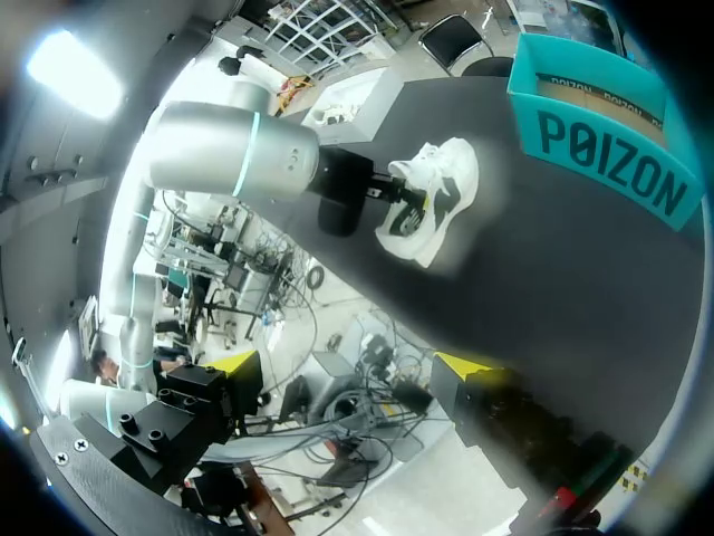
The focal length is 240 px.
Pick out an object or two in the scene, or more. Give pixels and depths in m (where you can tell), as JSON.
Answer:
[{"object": "shoebox", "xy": [601, 156]}, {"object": "shoe", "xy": [436, 202], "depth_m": 0.371}]

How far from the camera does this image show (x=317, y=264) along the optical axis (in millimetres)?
1922

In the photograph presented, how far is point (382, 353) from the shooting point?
45.32 inches

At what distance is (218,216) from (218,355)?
2.620 metres

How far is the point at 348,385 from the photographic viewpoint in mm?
1182

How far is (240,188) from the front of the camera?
21.0 cm

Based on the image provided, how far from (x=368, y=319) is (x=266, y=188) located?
119.9 cm

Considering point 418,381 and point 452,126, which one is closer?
point 452,126

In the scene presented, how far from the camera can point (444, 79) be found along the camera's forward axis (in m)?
0.507

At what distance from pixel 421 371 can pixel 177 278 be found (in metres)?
2.268

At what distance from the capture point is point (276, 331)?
6.822 ft

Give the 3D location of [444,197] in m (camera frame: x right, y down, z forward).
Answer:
(0.167, -0.129, 0.376)

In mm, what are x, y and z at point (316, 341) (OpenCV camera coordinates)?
(-247, 527, 1704)

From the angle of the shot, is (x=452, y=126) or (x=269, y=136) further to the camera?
(x=452, y=126)

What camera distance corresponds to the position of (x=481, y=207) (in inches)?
15.12

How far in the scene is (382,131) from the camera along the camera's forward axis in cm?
62.9

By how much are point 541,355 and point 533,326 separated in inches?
1.95

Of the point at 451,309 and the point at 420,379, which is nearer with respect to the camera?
the point at 451,309
